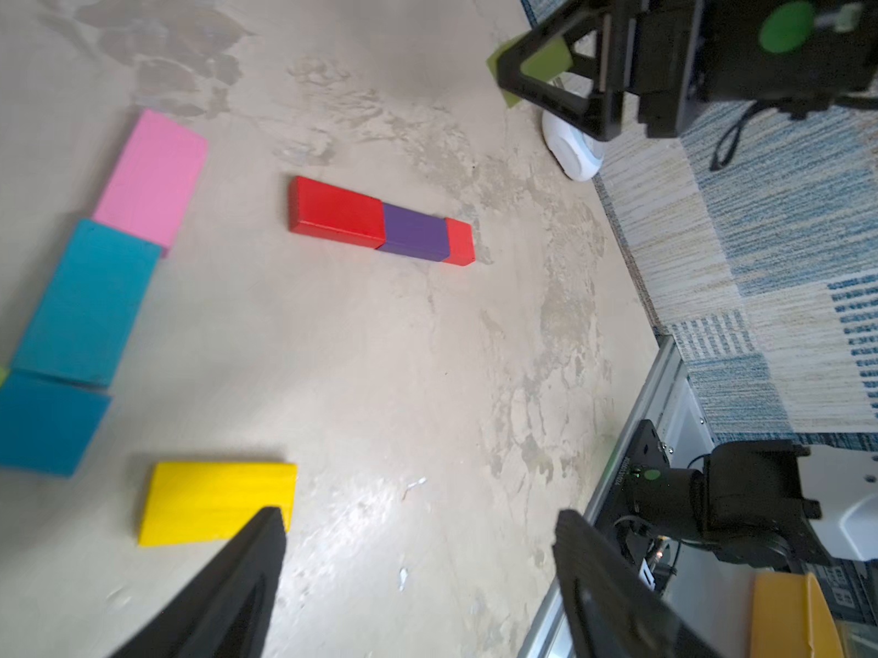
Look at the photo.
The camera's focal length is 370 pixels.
**Which way and how far, horizontally and vertically, to line the fingers up with the lime green block @ <552, 60>? Report lengths in inches.**
2.9 inches right / 4.6 inches up

**Sideways distance, fingertips to the pink square? Report lengths in inches.**
5.0 inches left

**How far ahead of the fingertips, along the gripper's axis, is the pink square? Report lengths in inches.**
about 4.2 inches

**Camera distance of the lime green block @ <552, 60>? Report lengths in inches.**
about 8.2 inches

**Based on the wrist camera, what up or down move of the end effector aligns it with the pink square? Report lengths in inches.**
2.2 inches up

